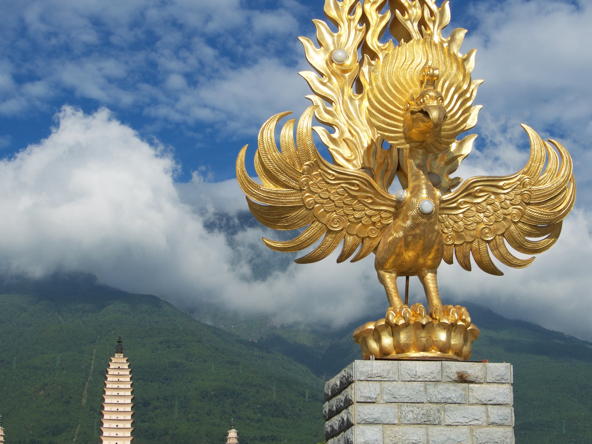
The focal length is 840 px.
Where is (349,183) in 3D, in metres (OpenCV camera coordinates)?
(0.51, -0.37, 8.07)

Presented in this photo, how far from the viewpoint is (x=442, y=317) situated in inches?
293

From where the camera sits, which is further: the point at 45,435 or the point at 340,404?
the point at 45,435

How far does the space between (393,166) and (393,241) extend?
33.0 inches

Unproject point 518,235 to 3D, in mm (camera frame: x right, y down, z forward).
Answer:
(2224, 131, 8415)

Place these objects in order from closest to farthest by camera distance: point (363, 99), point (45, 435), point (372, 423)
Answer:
point (372, 423) < point (363, 99) < point (45, 435)

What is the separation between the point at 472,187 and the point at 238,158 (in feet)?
7.55

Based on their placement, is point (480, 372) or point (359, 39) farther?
point (359, 39)

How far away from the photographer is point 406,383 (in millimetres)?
7240

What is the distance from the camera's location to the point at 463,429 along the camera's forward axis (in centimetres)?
720

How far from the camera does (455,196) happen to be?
26.9 feet

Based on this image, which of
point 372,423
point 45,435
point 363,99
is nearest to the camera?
point 372,423

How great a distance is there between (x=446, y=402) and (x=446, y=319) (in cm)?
71

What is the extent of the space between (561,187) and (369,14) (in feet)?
8.87

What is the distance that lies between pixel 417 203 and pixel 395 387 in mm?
1710

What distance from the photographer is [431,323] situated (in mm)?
7391

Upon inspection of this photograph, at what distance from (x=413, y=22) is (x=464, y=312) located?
334cm

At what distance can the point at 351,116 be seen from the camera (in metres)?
8.48

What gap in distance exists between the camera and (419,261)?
7.91m

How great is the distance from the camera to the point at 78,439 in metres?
73.3

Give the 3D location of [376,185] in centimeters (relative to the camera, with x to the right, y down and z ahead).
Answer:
(77, -35, 806)

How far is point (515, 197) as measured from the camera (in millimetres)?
8364

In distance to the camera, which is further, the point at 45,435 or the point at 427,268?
the point at 45,435
